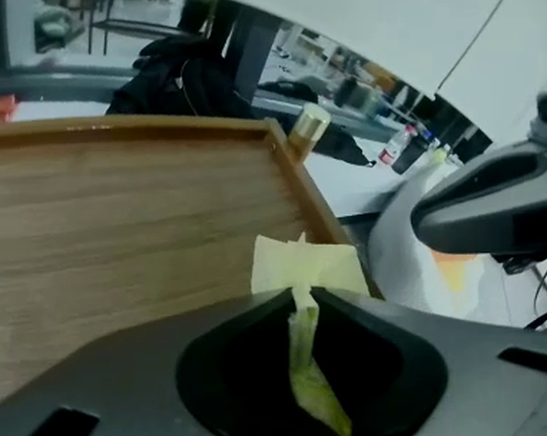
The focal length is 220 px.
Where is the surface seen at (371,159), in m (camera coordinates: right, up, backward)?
(0.415, 0.244, -0.831)

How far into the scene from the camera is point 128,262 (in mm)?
102

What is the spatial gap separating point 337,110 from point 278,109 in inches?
18.71

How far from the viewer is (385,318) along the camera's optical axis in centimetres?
6.7

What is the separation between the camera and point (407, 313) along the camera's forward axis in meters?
0.068

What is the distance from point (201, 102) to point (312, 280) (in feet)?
1.778

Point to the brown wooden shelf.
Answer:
[82, 225]

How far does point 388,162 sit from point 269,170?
33.70 inches

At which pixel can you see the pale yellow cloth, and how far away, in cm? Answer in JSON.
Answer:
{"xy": [292, 265], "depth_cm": 12.5}

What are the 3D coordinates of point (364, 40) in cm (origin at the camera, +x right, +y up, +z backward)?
(26.5, 52.9, -47.9)

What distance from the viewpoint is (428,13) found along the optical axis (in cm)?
40.5

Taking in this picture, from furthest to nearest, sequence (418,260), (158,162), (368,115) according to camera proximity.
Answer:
(368,115)
(418,260)
(158,162)

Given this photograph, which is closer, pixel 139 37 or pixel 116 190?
pixel 116 190

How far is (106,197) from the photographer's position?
111 millimetres

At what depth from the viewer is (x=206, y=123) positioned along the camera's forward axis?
0.500 feet

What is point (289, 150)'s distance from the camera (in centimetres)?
16.5

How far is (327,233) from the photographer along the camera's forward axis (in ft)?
0.452

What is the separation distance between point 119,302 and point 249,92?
25.88 inches

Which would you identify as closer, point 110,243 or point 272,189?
point 110,243
